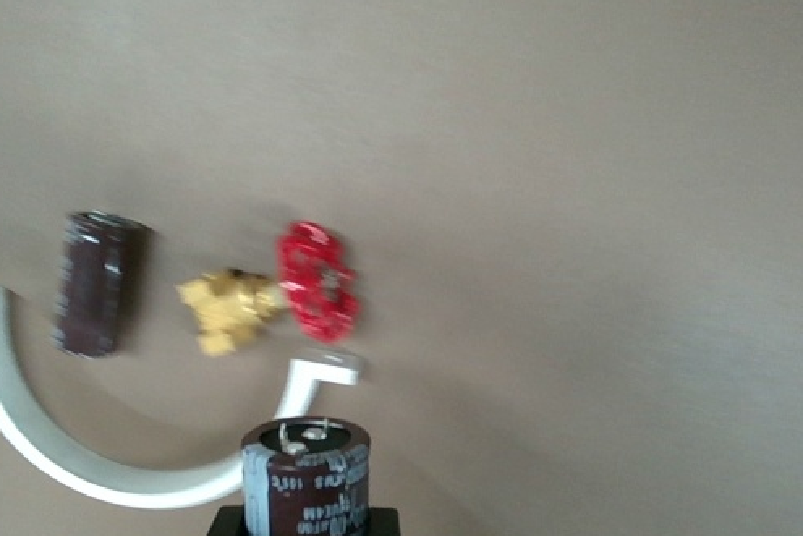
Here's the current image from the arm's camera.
Question: Determine the length of the dark cylindrical capacitor at [104, 243]. [cm] A rough figure will do. Digits only.
Answer: 6

Question: distance from camera to the dark cylindrical capacitor at [104, 243] in cm? A rough figure will do. Digits only.
Answer: 27

Question: Would the dark cylindrical capacitor at [104, 243] go between two walls 1.3 cm apart?
Answer: No.

